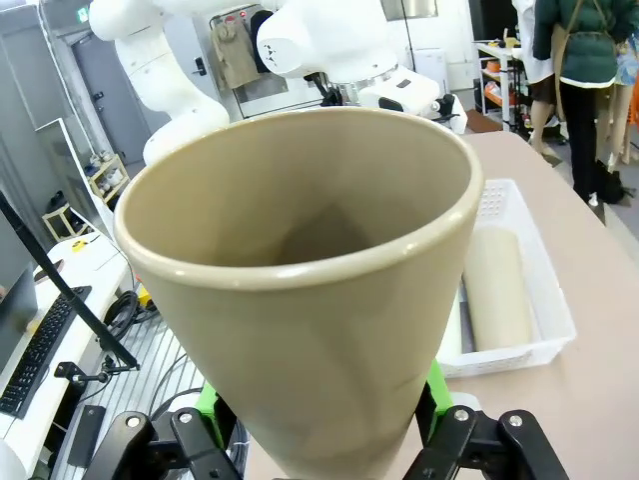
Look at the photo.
Give me the range from the camera to pixel 208,89. (Unit: m) Reply in plain English. Its depth is about 3.3 m.
Give me the range from the camera to pixel 542,152. (Unit: m) Reply in plain English. Its depth is about 2.3 m.
Give me the range from the camera to pixel 49,348. (Unit: m) Reply in plain English. Its depth is about 0.7 m.
Give me the range from the camera to pixel 508,259. (Unit: m) Reply in plain English. Its depth is about 0.4 m.
Give me the range from the camera to pixel 593,172. (Unit: m) Reply in plain English. Its depth is about 1.6 m.
Give me the range from the camera to pixel 218,80. (Unit: m) Reply in plain English. Its depth is about 3.5 m.
Estimate the distance between the camera and pixel 525,179. (Unit: m) Reply in plain English. 0.7 m from the camera.
